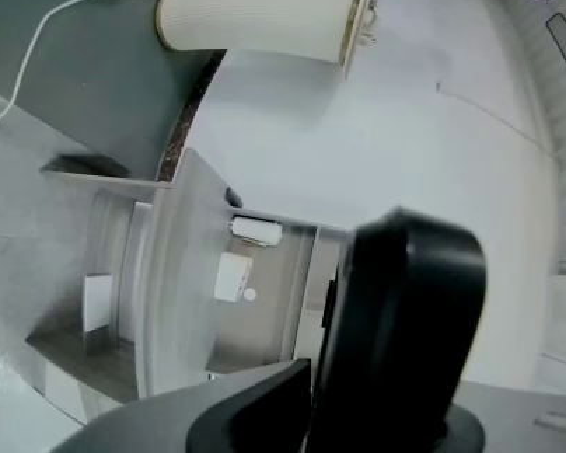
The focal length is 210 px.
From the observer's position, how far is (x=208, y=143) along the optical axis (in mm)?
969

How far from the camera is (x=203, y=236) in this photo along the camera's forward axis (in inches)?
24.93

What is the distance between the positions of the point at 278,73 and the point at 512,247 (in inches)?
64.29

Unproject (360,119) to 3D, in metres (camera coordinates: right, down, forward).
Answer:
(0.350, -0.527, 0.939)

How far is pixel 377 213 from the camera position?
86.7 centimetres

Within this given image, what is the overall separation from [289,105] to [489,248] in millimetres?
1285

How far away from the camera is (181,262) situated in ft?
1.73

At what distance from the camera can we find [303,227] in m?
0.85

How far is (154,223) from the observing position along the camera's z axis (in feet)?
1.55

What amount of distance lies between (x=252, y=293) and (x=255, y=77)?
3.406 feet

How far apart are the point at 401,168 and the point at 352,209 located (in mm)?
327

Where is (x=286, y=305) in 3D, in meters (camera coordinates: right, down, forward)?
(0.007, 0.321, 0.837)

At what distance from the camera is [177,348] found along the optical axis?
1.705 ft

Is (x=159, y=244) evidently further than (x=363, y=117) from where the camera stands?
No

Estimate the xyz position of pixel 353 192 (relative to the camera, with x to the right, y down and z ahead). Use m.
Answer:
(0.302, -0.153, 0.888)

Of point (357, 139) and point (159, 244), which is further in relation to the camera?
point (357, 139)

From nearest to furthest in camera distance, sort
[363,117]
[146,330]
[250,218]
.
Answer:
[146,330] < [250,218] < [363,117]

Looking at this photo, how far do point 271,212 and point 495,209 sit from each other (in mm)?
1226

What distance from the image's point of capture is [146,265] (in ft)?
1.51

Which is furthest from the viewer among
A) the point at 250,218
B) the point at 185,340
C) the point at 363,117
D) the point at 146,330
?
the point at 363,117

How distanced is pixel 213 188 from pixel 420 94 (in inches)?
46.58

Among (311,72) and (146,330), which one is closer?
(146,330)

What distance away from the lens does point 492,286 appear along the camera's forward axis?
764 millimetres
